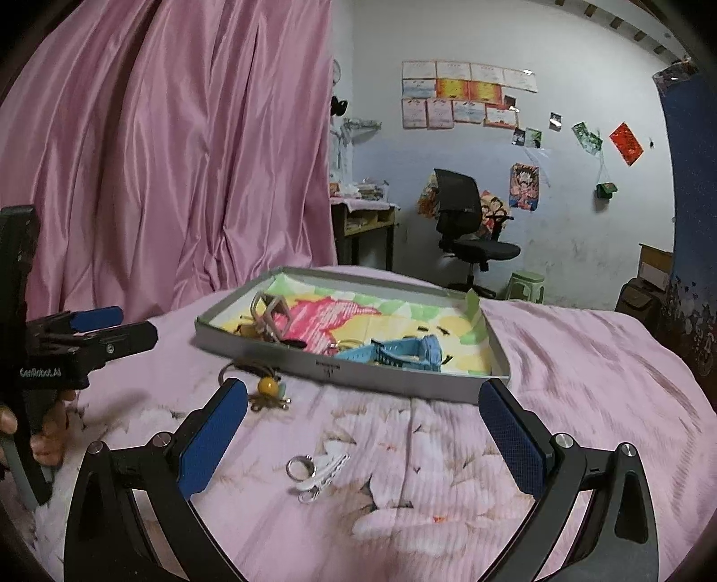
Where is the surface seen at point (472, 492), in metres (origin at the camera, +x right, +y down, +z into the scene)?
(0.075, 0.129, 0.142)

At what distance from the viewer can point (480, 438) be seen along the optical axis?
186 mm

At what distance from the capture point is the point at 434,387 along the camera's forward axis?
243 mm

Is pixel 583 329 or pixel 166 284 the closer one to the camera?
pixel 583 329

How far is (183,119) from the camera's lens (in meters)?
0.48

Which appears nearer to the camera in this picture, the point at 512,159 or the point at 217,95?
the point at 217,95

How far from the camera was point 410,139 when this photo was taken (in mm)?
1891

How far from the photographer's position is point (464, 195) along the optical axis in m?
1.74

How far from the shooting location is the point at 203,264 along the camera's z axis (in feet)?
2.68

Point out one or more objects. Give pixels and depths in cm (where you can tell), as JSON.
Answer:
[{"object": "white hair clip", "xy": [325, 472], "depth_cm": 16.2}, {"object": "tray", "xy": [403, 383], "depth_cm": 24.6}, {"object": "blue watch", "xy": [403, 354]}, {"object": "bedspread", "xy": [583, 358], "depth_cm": 29.6}, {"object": "bead bracelet", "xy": [267, 387]}, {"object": "silver ring", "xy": [301, 466]}]

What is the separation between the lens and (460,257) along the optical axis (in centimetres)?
172.7

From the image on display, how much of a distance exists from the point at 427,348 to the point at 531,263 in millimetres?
2095

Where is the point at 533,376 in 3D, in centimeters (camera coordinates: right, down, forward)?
(20.8, 9.0, 27.7)

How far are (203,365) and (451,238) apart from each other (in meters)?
1.70

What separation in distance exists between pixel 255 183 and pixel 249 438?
1.00m

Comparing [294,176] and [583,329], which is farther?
[294,176]

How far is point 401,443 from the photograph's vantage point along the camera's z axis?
191mm

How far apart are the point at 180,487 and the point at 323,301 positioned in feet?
1.30
